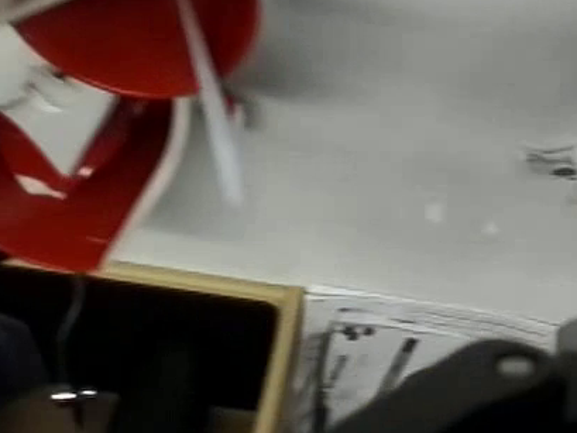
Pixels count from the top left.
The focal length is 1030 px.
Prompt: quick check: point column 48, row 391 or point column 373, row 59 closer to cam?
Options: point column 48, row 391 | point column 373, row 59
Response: point column 373, row 59

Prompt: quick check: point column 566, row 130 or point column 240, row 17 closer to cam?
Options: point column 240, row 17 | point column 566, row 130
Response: point column 240, row 17

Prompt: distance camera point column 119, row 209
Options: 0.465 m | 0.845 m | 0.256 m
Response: 0.465 m

